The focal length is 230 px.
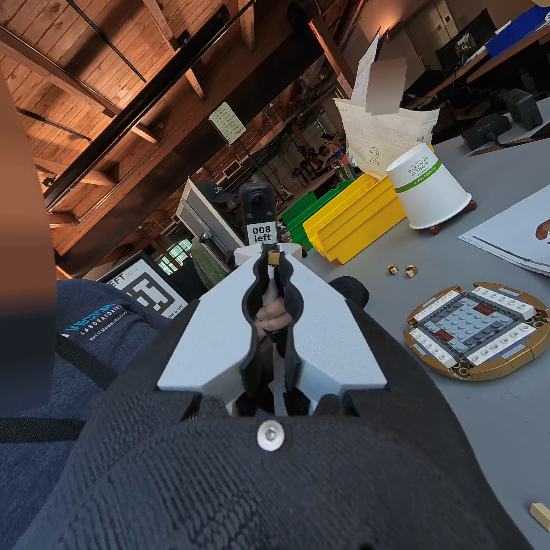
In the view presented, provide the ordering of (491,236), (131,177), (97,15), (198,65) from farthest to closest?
1. (131,177)
2. (198,65)
3. (97,15)
4. (491,236)

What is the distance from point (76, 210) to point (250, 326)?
6568 millimetres

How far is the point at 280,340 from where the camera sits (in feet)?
0.955

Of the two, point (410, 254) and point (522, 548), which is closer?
point (522, 548)

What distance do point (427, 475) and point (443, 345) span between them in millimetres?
202

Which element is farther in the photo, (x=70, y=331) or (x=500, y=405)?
(x=70, y=331)

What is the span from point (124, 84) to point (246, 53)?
232.5cm

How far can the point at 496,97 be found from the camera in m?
2.263

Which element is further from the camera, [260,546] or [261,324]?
[261,324]

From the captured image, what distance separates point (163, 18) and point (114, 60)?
34.04 inches

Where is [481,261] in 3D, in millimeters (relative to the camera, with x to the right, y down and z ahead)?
(243, -16, 271)

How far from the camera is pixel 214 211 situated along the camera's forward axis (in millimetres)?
725

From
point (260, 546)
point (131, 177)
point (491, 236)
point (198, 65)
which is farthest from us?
point (131, 177)

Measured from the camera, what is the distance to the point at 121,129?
10.892 feet

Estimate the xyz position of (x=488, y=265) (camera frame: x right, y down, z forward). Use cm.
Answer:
(24.1, -1.0, 26.1)

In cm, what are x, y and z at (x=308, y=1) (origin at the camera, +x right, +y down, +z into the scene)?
(59.2, -485.8, 409.5)

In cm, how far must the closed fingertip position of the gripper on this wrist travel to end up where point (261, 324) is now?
14.4

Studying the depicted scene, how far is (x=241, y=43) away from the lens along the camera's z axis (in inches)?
165.79

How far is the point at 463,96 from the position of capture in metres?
1.859

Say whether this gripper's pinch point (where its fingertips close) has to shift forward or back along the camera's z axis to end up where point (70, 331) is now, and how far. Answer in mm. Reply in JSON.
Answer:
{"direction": "forward", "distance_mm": 106}

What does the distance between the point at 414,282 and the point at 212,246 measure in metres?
0.652

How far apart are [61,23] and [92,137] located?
67.00 inches

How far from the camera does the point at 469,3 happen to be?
492.6cm

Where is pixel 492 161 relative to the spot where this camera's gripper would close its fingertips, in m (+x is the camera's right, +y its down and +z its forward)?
(0.412, -0.201, 0.283)

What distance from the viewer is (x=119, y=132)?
3333 millimetres

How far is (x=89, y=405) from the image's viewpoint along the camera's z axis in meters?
0.210

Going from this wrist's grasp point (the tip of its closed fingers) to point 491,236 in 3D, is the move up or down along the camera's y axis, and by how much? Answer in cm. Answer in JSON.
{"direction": "up", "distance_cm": 3.6}
